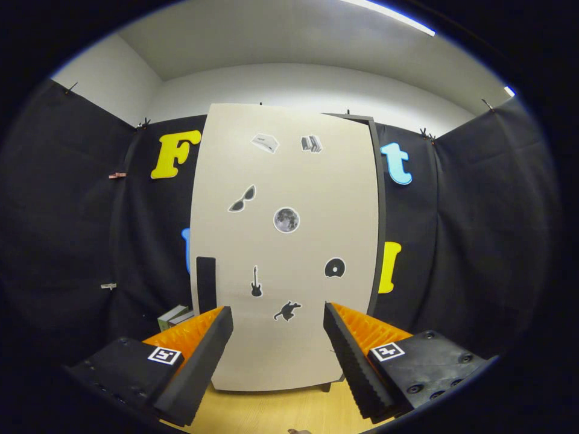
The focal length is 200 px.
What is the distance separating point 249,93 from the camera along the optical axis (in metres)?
1.02

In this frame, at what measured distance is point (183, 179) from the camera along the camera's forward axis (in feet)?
2.72

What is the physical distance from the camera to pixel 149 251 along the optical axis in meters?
0.77

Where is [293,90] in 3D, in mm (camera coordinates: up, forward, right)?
(938, 1022, 40)

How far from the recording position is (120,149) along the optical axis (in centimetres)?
77.8

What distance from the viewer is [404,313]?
0.86 m

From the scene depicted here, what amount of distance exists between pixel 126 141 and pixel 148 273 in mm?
918

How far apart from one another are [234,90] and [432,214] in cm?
149.9

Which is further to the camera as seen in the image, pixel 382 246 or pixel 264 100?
pixel 264 100

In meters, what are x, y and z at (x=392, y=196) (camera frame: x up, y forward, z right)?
(0.122, 0.910, 0.529)

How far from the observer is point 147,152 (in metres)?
0.85

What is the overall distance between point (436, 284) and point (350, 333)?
1134 millimetres

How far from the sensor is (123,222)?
0.79m

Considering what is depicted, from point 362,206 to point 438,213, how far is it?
902 mm

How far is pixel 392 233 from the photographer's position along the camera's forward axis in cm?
89.7

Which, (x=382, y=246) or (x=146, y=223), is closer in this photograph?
(x=382, y=246)
